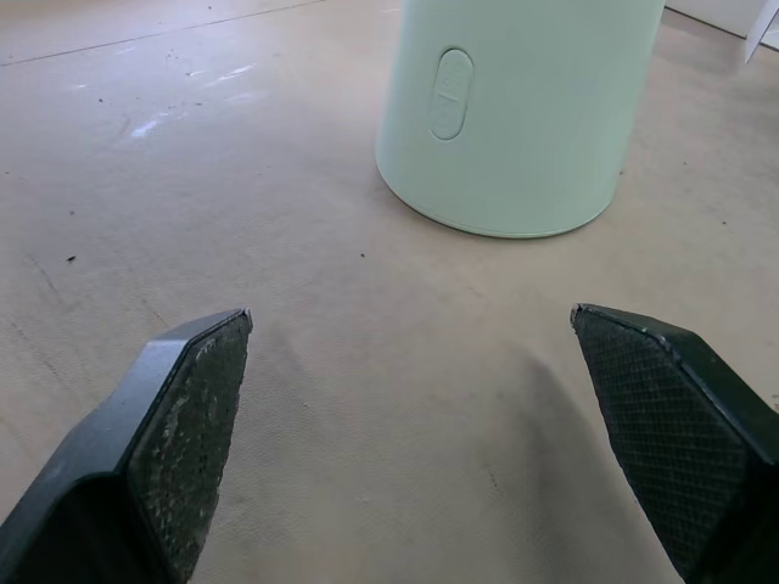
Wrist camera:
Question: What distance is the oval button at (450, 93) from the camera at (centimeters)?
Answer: 12.4 centimeters.

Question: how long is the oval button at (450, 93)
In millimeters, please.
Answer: 23 millimeters.

